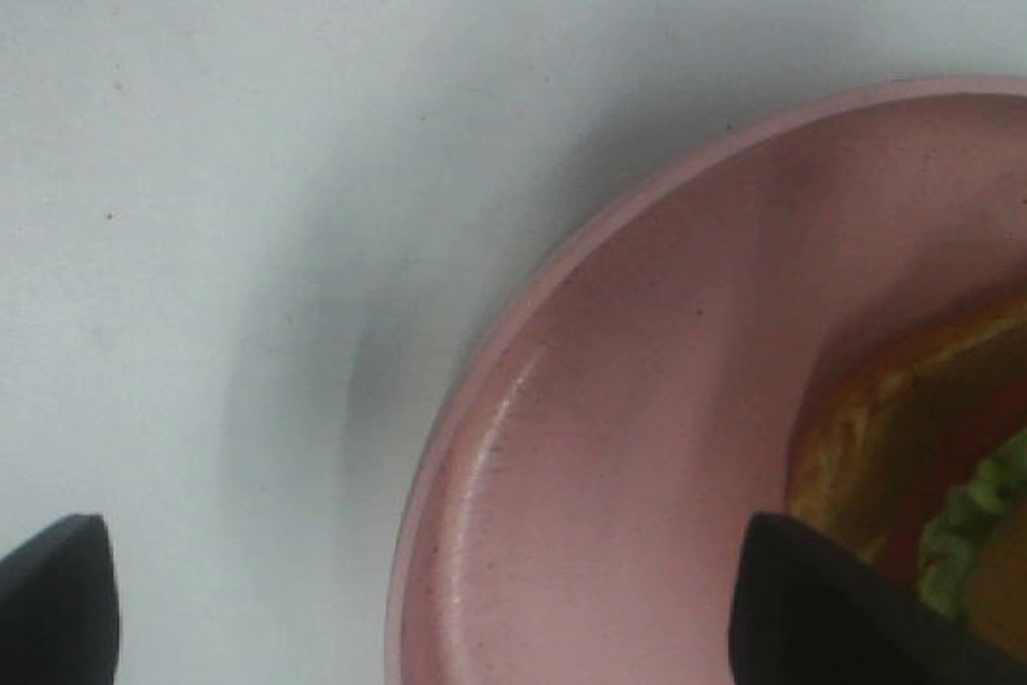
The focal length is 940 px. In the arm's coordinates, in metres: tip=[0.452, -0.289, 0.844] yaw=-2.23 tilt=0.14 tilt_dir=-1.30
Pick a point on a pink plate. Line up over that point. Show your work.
Pink plate: pixel (608, 445)
Where the gripper would land: (380, 379)
Gap right in the picture ~ 0.051 m
Gap up in the picture ~ -0.015 m
Picture right, in the arm's axes = (cos(yaw), sin(yaw)) = (cos(-2.23), sin(-2.23)) = (-0.612, -0.790)
Picture up, in the arm's axes = (-sin(yaw), cos(yaw)) = (0.790, -0.612)
Move = gap right * picture right + gap up * picture up = 0.051 * (-0.612, -0.790) + (-0.015) * (0.790, -0.612) = (-0.043, -0.031) m
Goal = tip + move = (0.452, -0.289) + (-0.043, -0.031) = (0.409, -0.320) m
Distance to move = sqrt((-0.043)**2 + (-0.031)**2) = 0.053 m
Lined up before moving (within 0.02 m)? 0.053 >= 0.02, so no
